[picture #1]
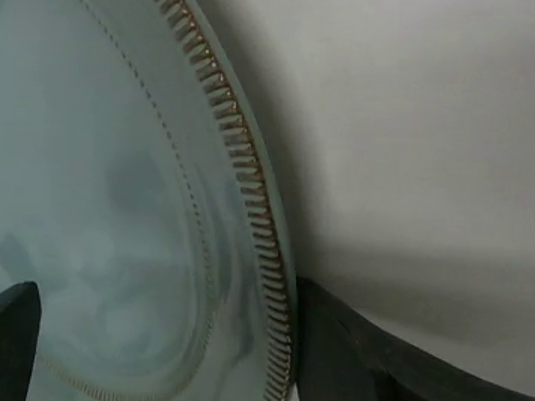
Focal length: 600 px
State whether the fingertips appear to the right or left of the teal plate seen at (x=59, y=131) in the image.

Right.

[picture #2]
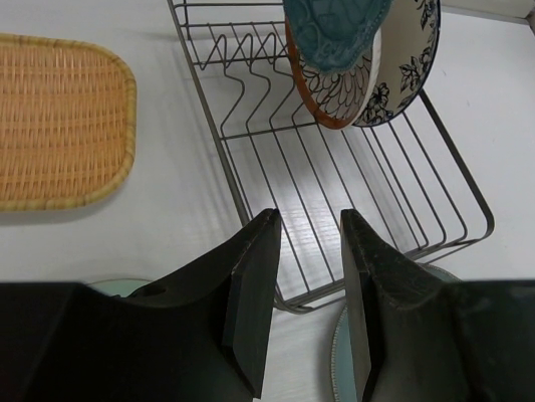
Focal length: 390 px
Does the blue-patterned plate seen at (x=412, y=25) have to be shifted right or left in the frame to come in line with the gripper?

Left.

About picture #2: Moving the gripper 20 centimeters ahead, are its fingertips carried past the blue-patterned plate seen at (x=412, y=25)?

No.

